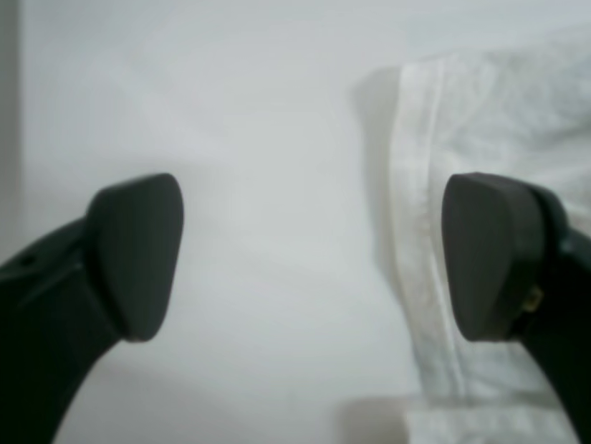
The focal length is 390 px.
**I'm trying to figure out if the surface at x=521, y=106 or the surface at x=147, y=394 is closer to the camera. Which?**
The surface at x=521, y=106, it seems.

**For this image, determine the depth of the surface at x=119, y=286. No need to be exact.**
Roughly 3 inches from the viewpoint.

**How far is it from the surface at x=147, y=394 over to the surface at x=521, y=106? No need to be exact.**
It's about 11 inches.

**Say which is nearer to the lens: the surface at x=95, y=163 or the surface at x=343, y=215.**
The surface at x=343, y=215 is closest.

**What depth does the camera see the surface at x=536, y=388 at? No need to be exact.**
The surface at x=536, y=388 sits about 7 inches away.

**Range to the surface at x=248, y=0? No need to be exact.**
It's about 9 inches away.

